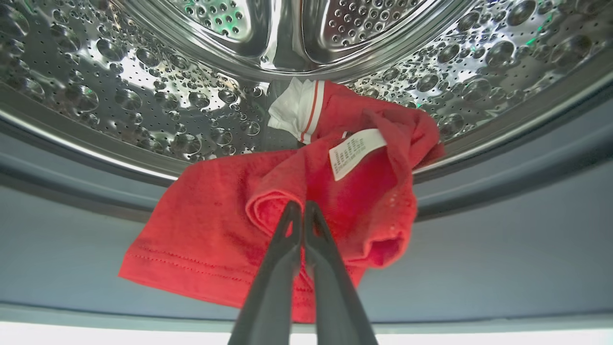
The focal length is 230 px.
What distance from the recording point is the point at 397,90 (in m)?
0.34

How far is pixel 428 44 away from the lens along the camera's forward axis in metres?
0.31

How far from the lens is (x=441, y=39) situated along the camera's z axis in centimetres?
29.4

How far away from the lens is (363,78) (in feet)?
1.22

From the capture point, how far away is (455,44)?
28.0 cm

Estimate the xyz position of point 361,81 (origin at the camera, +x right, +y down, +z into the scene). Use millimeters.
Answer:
(87, -165, 373)

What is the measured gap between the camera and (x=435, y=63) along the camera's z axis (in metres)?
0.30

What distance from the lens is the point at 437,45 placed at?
0.30 meters

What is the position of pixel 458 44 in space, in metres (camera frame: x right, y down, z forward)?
(0.184, -0.171, 0.277)

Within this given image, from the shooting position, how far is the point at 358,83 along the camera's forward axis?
0.38 m

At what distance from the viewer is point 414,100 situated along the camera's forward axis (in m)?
0.32
